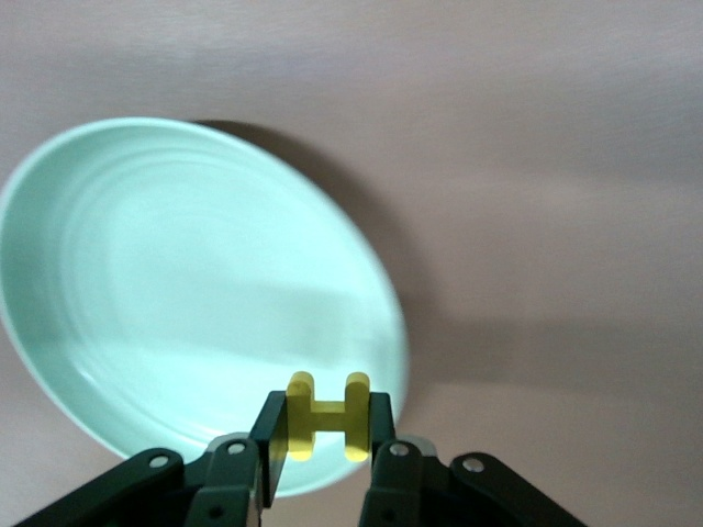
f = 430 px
[request] Looking at this photo, what's the depth of the surface at <385, 418>?
a: 13.8 centimetres
b: 9.2 centimetres
c: 20.6 centimetres
[reply] a
[request] Find the distance between the surface at <173, 368> and the camera.
a: 100.4 centimetres
b: 48.3 centimetres
c: 23.2 centimetres
[reply] c
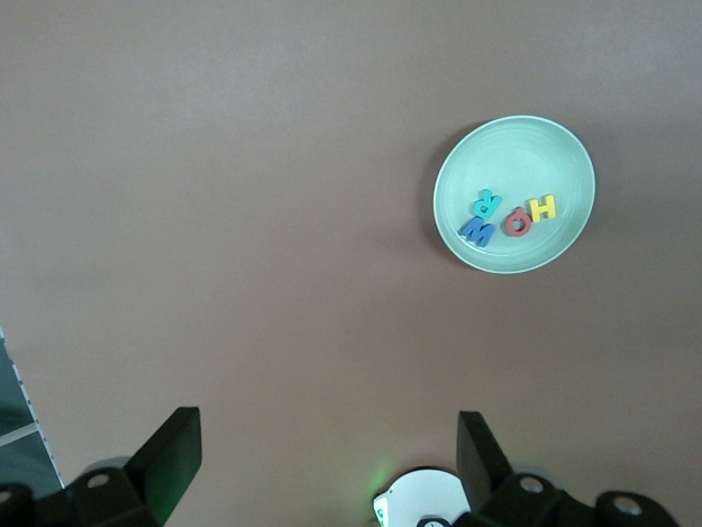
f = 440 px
[request] Looking at this photo, what's the depth of the surface at <577, 94>?
a: 107.8 centimetres
b: 51.9 centimetres
[reply] b
[request] Find the distance between the surface at <336, 132> and the camera.
a: 8.5 centimetres
b: 15.9 centimetres
c: 29.6 centimetres
d: 55.4 centimetres
[reply] d
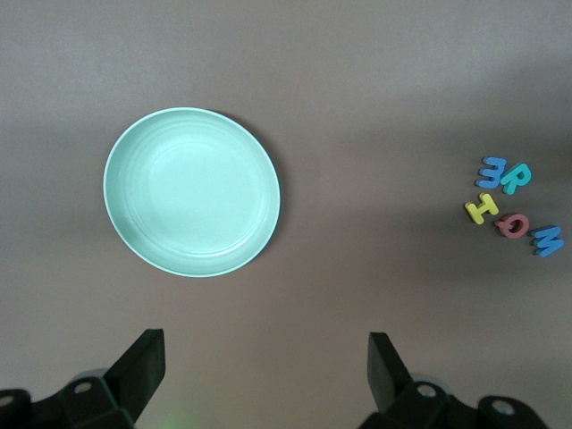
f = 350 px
[request] Looking at this photo, what's the depth of the surface at <149, 370>?
a: 13.5 centimetres
b: 2.8 centimetres
c: 6.2 centimetres
[reply] a
[request] Find the distance between the surface at <309, 118> and the camera.
a: 39.0 centimetres
b: 64.6 centimetres
c: 23.6 centimetres
d: 14.2 centimetres
[reply] a
